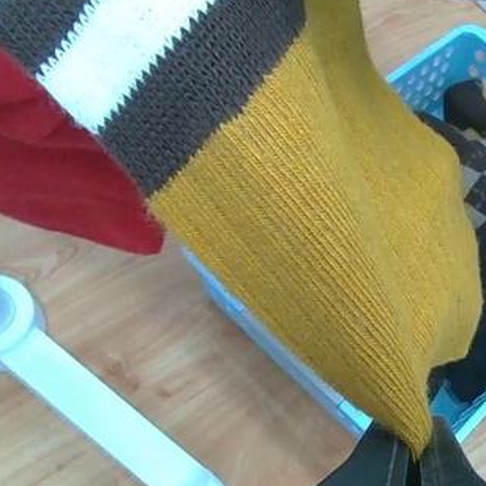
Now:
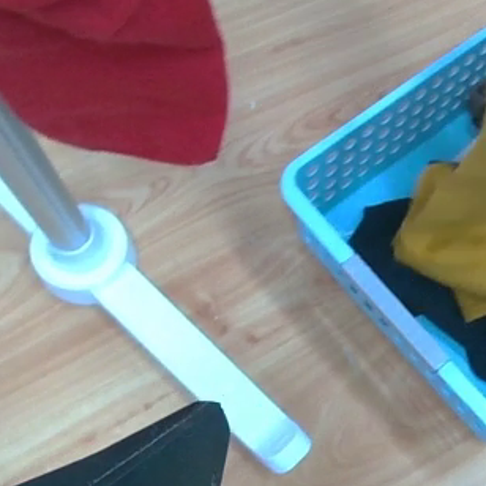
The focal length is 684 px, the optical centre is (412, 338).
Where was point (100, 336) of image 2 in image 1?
[9, 402]
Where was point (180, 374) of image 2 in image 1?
[92, 433]
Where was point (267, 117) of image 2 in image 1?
hidden
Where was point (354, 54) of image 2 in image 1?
hidden
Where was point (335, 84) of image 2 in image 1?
hidden
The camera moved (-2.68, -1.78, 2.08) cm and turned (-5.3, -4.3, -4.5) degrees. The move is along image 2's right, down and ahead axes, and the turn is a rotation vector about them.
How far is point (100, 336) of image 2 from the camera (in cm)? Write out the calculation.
Same point in image 1: (9, 402)
Lens distortion: too large to triangulate
Depth by eye ≈ 42.5 cm
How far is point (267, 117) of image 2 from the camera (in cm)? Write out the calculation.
Same point in image 1: hidden, so can't triangulate
Depth by eye ≈ 48.5 cm
